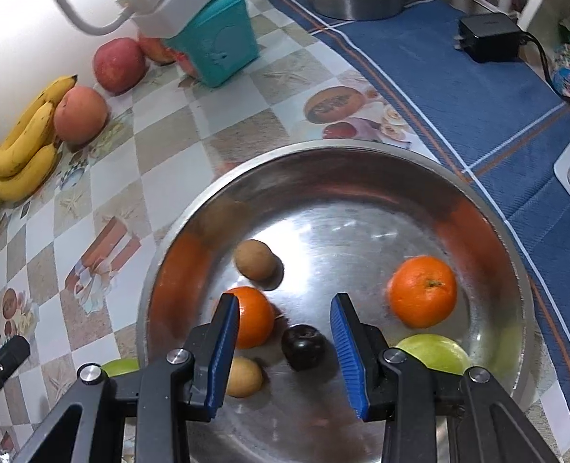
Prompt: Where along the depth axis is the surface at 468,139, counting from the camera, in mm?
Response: 191 mm

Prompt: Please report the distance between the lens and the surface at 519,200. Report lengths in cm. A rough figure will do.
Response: 17 cm

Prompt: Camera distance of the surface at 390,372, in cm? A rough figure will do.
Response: 7 cm

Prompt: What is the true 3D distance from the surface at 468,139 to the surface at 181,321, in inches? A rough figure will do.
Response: 10 in

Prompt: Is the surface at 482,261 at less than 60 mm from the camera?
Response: no

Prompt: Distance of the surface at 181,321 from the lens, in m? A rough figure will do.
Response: 0.18 m

